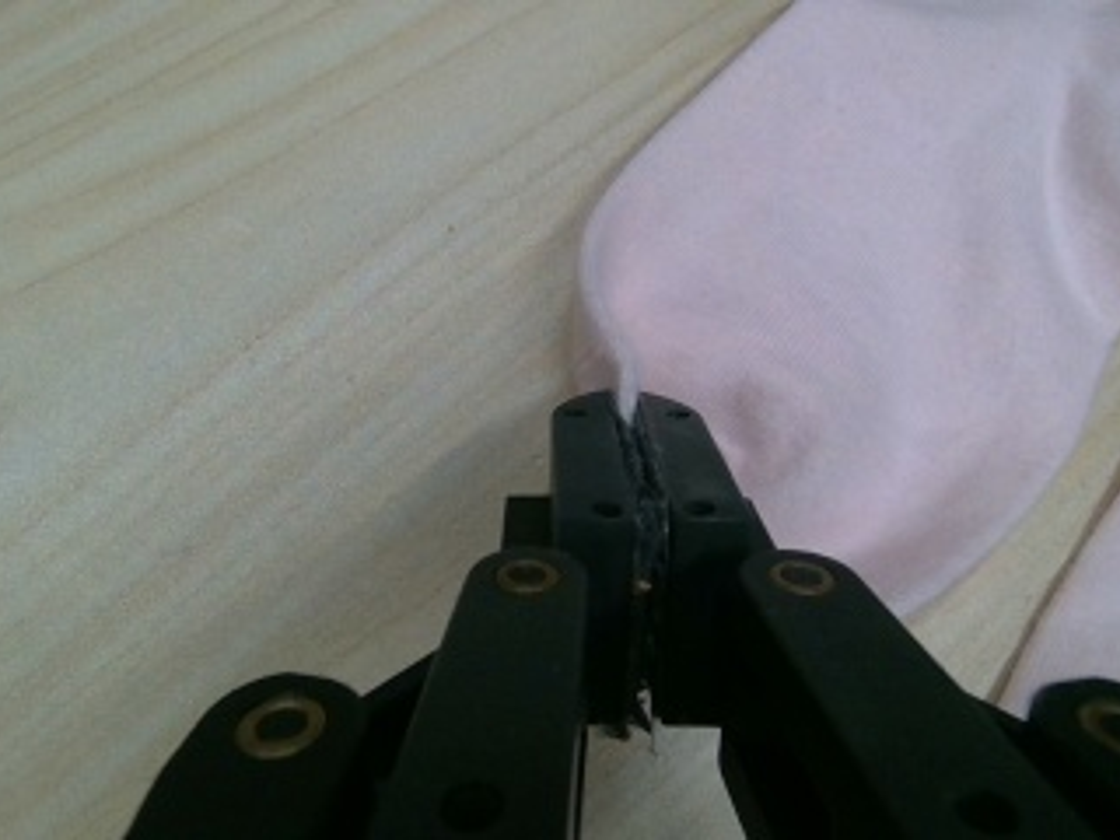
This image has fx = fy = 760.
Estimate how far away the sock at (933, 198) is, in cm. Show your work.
True span ~ 8.1 cm
Endpoints: (743, 57), (1114, 332)
Span in pixels = sqrt((1114 - 743)**2 + (332 - 57)**2) = 462 px
Distance = focal length * true span / span in pixels = 760 * 8.1 / 462 = 13.3 cm
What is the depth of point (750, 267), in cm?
12.6
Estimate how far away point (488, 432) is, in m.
0.115
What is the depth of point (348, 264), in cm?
11.8
